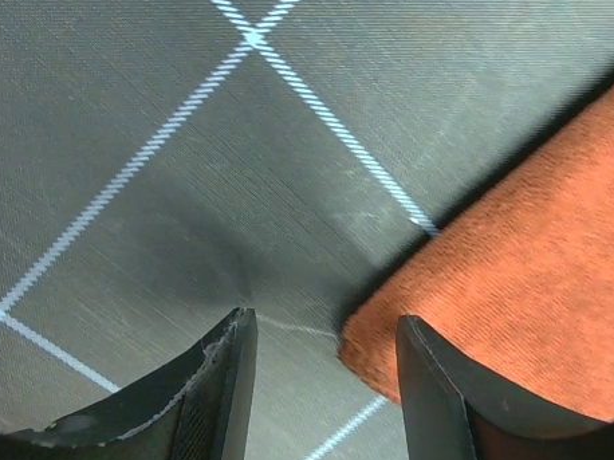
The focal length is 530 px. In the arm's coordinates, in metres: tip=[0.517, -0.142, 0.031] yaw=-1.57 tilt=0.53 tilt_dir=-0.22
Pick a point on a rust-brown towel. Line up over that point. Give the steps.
Rust-brown towel: pixel (602, 276)
Going straight down, the gripper lands at: (320, 300)
Gap right in the image ≈ 0.091 m
Gap up in the image ≈ 0.005 m
Image right, in the arm's axes = (cos(yaw), sin(yaw)) = (cos(-1.57), sin(-1.57)) = (0.001, -1.000)
Image up, in the arm's axes = (-sin(yaw), cos(yaw)) = (1.000, 0.001)
Move = gap right × image right + gap up × image up = 0.091 × (0.001, -1.000) + 0.005 × (1.000, 0.001) = (0.005, -0.091) m
New position = tip + move = (0.517, -0.142) + (0.005, -0.091) = (0.522, -0.233) m
Length of the move = √(0.005² + (-0.091)²) = 0.091 m
Lined up to begin with (within 0.02 m)? 0.091 ≥ 0.02, so no
